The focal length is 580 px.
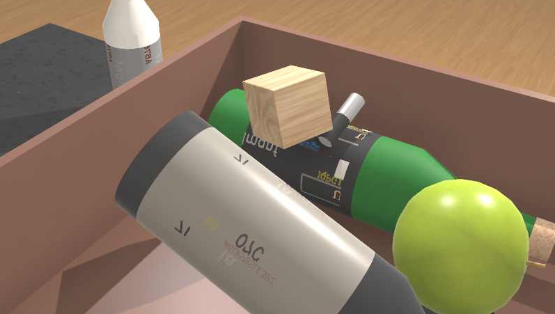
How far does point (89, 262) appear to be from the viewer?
0.47 m

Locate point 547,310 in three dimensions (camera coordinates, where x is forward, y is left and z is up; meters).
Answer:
(0.436, -0.203, -0.116)

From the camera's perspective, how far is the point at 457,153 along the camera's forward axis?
523mm

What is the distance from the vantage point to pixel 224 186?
28.6 cm

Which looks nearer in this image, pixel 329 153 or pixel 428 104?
pixel 329 153

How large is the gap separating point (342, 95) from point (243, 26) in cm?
12.2

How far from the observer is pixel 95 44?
31.36 inches

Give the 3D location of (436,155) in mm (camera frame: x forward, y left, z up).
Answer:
(536, -148, 1)

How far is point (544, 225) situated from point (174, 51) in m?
2.48

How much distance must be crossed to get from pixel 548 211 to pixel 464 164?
0.08 m

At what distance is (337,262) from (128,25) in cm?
39.0

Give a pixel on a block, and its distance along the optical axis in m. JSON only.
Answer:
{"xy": [288, 106], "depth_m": 0.439}

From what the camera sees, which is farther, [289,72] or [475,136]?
[475,136]

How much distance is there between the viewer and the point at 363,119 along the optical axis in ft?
1.83

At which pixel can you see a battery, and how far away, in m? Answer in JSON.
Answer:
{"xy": [342, 119], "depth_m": 0.477}

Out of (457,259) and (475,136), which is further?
(475,136)

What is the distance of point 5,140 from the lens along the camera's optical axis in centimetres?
61.0

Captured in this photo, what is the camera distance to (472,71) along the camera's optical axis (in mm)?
2627

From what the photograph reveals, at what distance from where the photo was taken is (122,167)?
485mm
